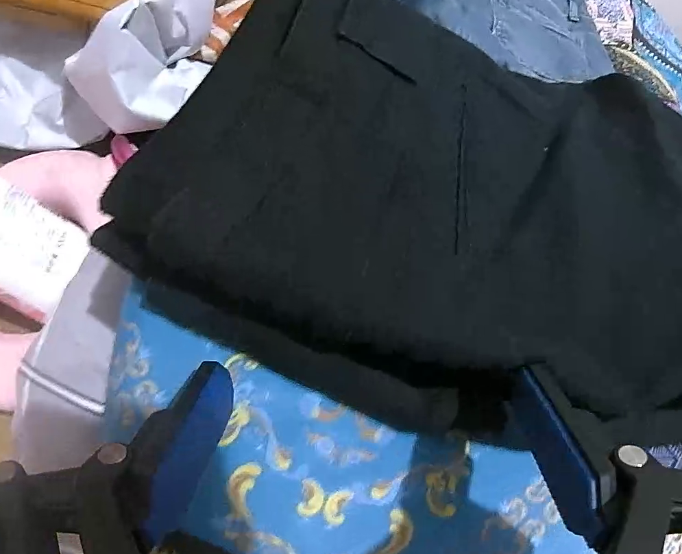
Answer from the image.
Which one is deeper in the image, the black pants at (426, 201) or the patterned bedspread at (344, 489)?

the black pants

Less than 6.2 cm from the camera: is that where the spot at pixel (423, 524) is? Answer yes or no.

no

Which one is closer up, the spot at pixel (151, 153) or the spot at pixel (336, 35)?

the spot at pixel (151, 153)

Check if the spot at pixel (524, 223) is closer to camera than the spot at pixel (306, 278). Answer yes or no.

no

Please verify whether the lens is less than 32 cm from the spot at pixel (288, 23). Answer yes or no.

yes

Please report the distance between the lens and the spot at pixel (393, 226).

14.6 cm

